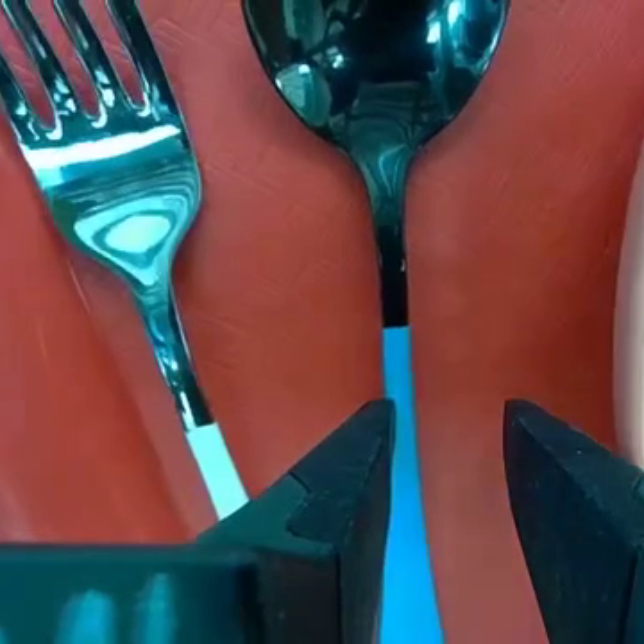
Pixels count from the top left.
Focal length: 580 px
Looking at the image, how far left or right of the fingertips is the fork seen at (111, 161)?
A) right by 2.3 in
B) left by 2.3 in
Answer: B) left by 2.3 in
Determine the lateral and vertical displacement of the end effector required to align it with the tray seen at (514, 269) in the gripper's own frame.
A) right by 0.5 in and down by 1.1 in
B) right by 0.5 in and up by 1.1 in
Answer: B) right by 0.5 in and up by 1.1 in
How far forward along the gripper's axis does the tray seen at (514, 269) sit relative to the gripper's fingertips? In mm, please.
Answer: 16 mm
